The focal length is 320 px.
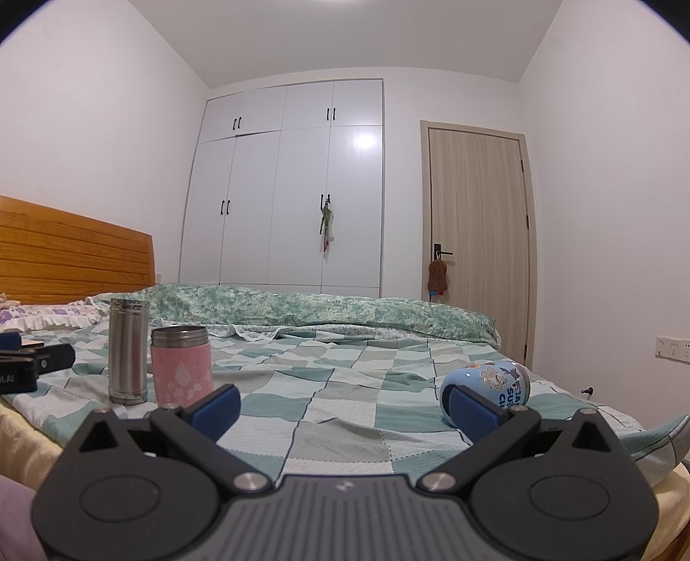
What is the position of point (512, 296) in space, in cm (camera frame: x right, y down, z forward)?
(128.2, -10.5, 228.8)

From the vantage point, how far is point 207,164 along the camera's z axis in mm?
2554

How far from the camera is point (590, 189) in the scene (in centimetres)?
147.4

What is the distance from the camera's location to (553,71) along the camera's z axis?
155.3 cm

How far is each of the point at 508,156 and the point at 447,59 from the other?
1.085 metres

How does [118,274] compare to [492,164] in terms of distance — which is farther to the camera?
[492,164]

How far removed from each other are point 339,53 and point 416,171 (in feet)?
4.507

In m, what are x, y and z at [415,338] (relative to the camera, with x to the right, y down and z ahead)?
(0.229, 0.101, 1.085)

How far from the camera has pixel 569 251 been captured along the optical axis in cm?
180.7

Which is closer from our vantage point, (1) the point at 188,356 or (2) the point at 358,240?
(1) the point at 188,356

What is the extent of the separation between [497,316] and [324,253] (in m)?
1.429

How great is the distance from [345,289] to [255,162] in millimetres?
1383

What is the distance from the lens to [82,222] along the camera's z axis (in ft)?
4.446

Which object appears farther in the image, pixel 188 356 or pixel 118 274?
pixel 118 274

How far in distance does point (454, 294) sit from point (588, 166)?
138.4cm

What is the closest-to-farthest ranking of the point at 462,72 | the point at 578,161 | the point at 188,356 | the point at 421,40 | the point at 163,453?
the point at 163,453 < the point at 188,356 < the point at 578,161 < the point at 421,40 < the point at 462,72

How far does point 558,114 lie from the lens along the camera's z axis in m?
1.679

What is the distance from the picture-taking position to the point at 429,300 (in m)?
2.352

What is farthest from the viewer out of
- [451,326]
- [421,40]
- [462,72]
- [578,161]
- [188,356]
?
[462,72]

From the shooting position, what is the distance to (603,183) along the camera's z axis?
131.4cm

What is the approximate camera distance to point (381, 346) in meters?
1.049

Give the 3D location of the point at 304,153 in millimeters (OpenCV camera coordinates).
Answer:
(-376, -1307, 2449)

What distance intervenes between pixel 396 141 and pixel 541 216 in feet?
4.433
